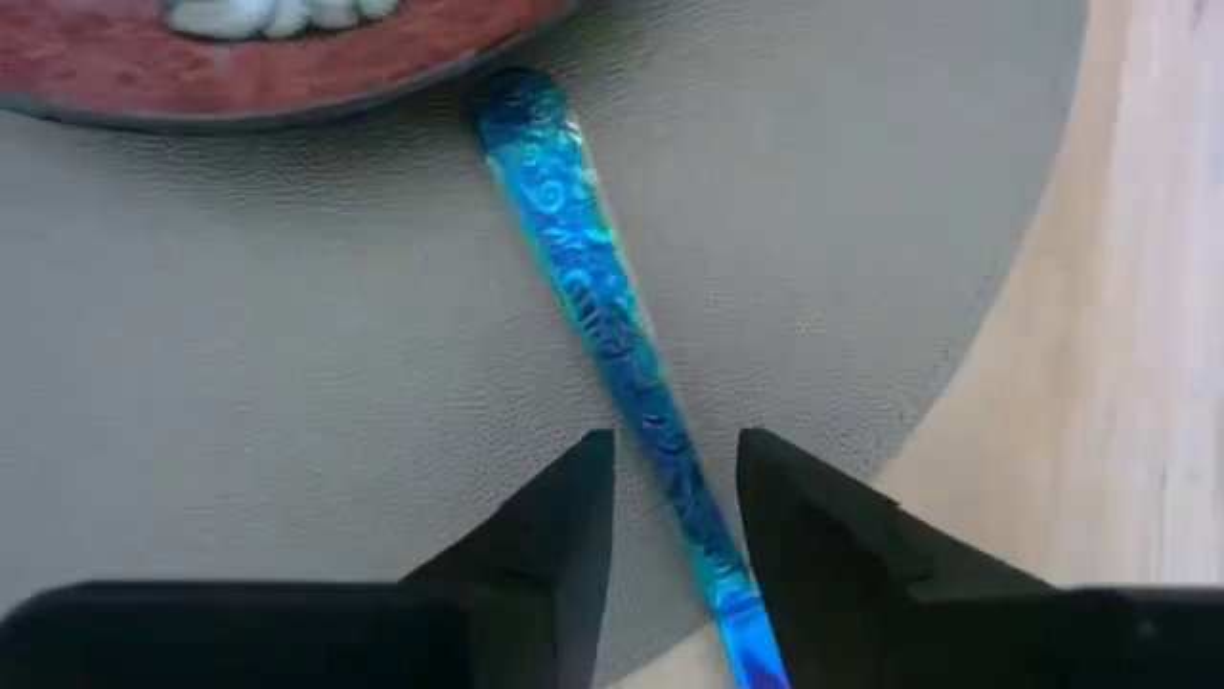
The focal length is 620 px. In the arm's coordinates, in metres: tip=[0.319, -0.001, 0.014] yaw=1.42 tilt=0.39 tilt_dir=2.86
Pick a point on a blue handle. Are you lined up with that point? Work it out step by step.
Blue handle: pixel (597, 328)
Going straight down, the gripper lands at: (664, 442)
Gap right in the image ≈ -0.013 m
Gap up in the image ≈ 0.022 m
Image right, in the arm's axes = (cos(yaw), sin(yaw)) = (cos(1.42), sin(1.42)) = (0.150, 0.989)
Image up, in the arm's axes = (-sin(yaw), cos(yaw)) = (-0.989, 0.150)
Move = gap right * image right + gap up * image up = -0.013 * (0.150, 0.989) + 0.022 * (-0.989, 0.150) = (-0.024, -0.010) m
Target = tip + move = (0.319, -0.001) + (-0.024, -0.010) = (0.295, -0.011) m
Distance to move = sqrt((-0.024)^2 + (-0.010)^2) = 0.026 m
Lined up (within 0.02 m)? 0.026 >= 0.02, so no
